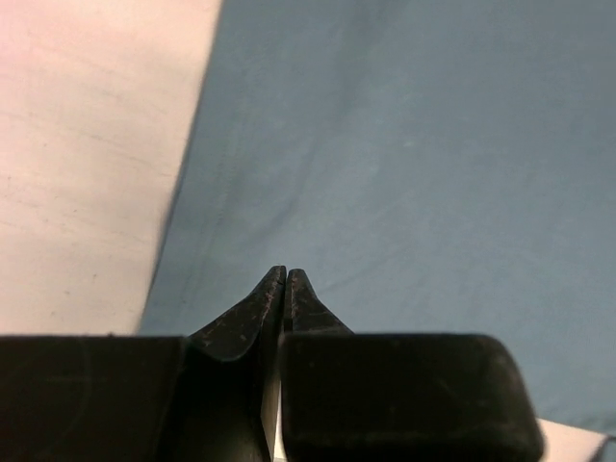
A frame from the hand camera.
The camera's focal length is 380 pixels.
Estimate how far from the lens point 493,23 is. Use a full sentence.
The distance between the lens and point 493,23 is 0.191 m.

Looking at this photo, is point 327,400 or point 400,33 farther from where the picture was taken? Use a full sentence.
Looking at point 327,400 and point 400,33, the one further back is point 400,33.

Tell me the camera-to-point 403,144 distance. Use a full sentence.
Looking through the camera, point 403,144 is about 0.205 m away.

